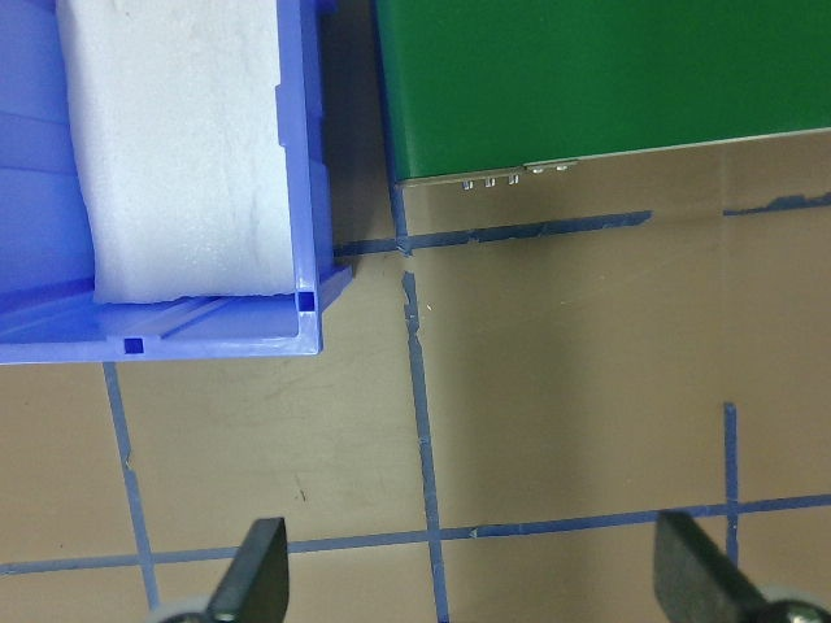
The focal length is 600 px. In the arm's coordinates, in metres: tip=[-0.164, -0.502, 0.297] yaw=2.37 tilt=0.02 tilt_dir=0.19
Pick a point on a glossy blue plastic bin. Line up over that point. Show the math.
Glossy blue plastic bin: pixel (49, 317)
Spot straight below the gripper: (442, 339)
Error right in the image ≈ -0.244 m
Error up in the image ≈ 0.032 m
Image right, in the arm's axes = (cos(yaw), sin(yaw)) = (cos(2.37), sin(2.37)) = (-0.717, 0.697)
Image up, in the arm's axes = (-sin(yaw), cos(yaw)) = (-0.697, -0.717)
Move = error right × image right + error up × image up = -0.244 × (-0.717, 0.697) + 0.032 × (-0.697, -0.717) = (0.153, -0.193) m
Target = tip + move = (-0.164, -0.502) + (0.153, -0.193) = (-0.011, -0.695) m
Distance to move = √(0.153² + (-0.193)²) = 0.246 m
Already lined up (within 0.02 m)? 0.246 ≥ 0.02, so no
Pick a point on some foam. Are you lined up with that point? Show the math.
Foam: pixel (172, 78)
Spot straight below the gripper: (442, 339)
Error right in the image ≈ -0.175 m
Error up in the image ≈ 0.183 m
Image right, in the arm's axes = (cos(yaw), sin(yaw)) = (cos(2.37), sin(2.37)) = (-0.717, 0.697)
Image up, in the arm's axes = (-sin(yaw), cos(yaw)) = (-0.697, -0.717)
Move = error right × image right + error up × image up = -0.175 × (-0.717, 0.697) + 0.183 × (-0.697, -0.717) = (-0.002, -0.253) m
Target = tip + move = (-0.164, -0.502) + (-0.002, -0.253) = (-0.166, -0.755) m
Distance to move = √((-0.002)² + (-0.253)²) = 0.253 m
Lined up (within 0.02 m)? 0.253 ≥ 0.02, so no
